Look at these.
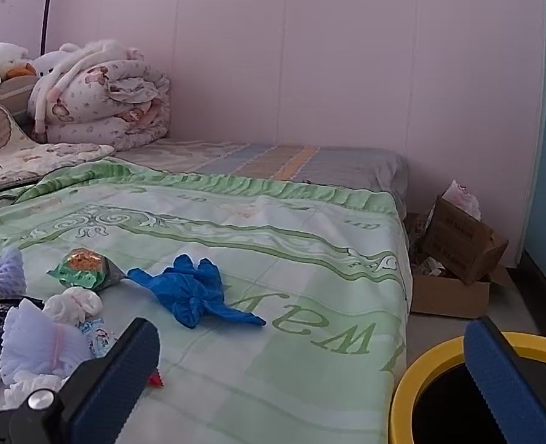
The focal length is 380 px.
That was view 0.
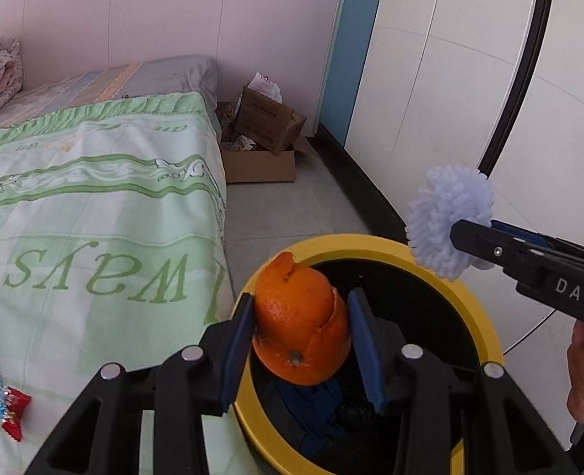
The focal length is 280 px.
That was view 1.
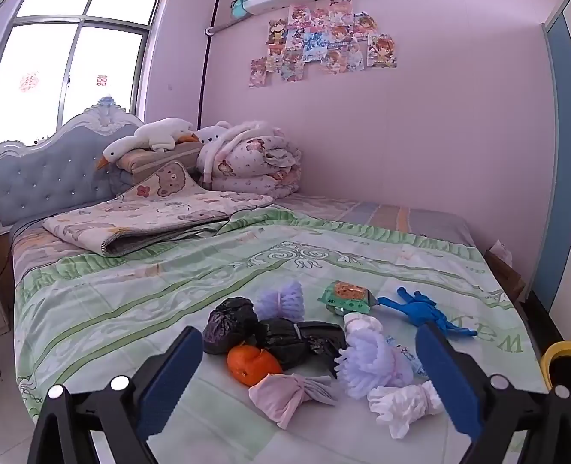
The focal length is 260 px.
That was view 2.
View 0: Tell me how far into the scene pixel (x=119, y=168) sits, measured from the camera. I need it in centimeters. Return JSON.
{"result_cm": 106}

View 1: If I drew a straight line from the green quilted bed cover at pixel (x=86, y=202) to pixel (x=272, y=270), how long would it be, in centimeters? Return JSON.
{"result_cm": 29}

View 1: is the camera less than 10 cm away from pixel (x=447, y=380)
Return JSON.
{"result": true}

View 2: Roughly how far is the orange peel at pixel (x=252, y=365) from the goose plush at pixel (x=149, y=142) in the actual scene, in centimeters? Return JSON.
{"result_cm": 173}

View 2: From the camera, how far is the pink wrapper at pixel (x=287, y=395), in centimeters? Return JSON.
{"result_cm": 20}

